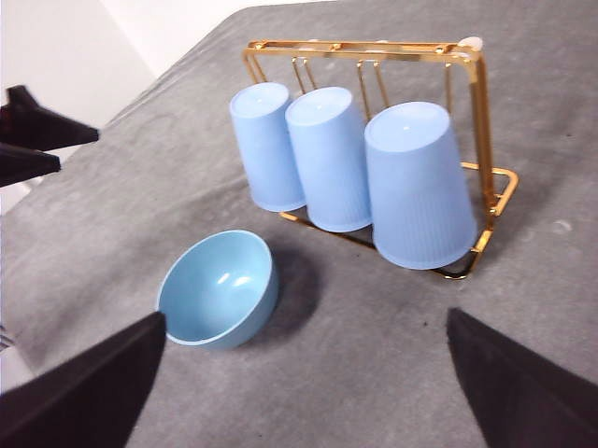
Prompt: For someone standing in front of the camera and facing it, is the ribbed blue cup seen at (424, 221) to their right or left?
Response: Left.

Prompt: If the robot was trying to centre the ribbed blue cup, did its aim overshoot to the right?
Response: No.

